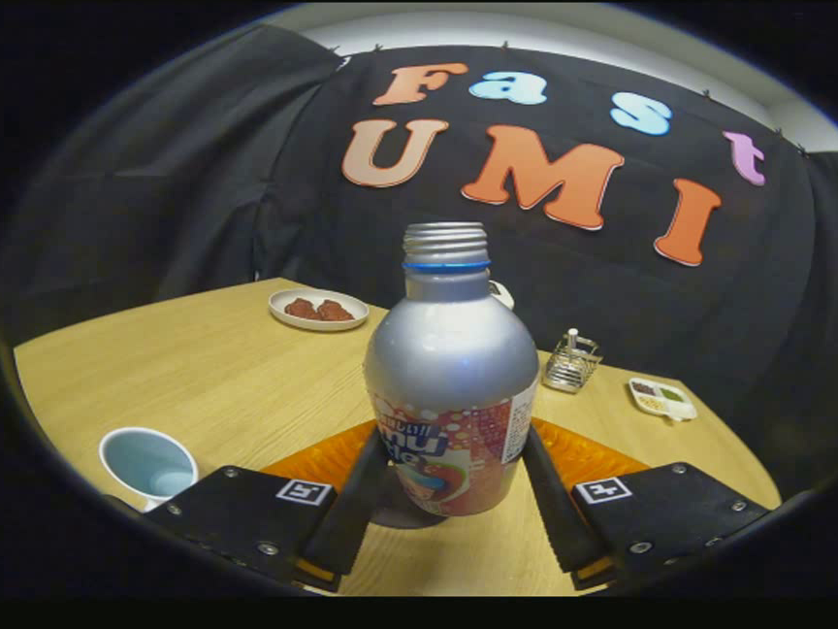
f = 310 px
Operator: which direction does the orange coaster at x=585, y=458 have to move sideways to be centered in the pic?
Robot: left
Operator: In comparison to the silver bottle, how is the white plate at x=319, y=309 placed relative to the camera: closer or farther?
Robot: farther
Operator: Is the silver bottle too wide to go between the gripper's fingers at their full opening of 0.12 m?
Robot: No
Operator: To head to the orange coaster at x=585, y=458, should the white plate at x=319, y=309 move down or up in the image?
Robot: down
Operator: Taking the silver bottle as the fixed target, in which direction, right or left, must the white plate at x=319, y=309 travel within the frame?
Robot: right
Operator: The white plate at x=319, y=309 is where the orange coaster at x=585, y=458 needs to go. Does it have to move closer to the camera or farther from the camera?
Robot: farther
